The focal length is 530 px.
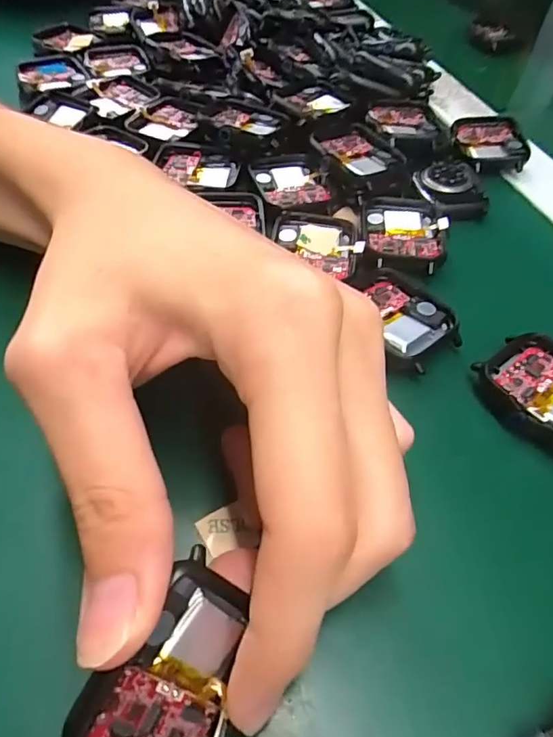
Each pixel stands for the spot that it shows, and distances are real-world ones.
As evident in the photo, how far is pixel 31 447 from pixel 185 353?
0.07 metres

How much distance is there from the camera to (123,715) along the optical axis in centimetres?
10.6

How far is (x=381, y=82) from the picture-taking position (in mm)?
292

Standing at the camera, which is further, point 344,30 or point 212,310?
point 344,30

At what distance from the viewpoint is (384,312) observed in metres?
0.20

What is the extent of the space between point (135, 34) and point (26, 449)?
0.32 metres

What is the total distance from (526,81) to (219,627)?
0.98m

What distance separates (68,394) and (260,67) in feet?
0.90

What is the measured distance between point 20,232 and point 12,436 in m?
0.07

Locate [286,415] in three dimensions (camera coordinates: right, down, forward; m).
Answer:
(0.002, 0.010, 0.108)

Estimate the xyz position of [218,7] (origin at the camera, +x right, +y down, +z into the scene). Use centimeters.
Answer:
(-3.9, -24.4, 36.0)

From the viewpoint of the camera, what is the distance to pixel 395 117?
288 mm

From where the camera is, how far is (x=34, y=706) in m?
0.12

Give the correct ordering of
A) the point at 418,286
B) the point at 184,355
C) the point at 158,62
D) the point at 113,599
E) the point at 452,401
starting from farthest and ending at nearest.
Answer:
the point at 158,62
the point at 418,286
the point at 452,401
the point at 184,355
the point at 113,599

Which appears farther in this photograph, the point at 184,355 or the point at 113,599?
the point at 184,355

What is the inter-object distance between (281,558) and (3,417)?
0.12 metres

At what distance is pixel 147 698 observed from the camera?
110 millimetres

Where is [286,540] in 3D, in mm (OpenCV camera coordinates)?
(2, 34, 104)

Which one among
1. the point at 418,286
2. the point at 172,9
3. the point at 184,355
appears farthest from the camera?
the point at 172,9

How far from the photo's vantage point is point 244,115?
28.5cm

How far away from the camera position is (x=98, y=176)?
15.7cm

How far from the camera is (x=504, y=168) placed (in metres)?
0.28

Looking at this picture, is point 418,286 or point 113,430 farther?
point 418,286
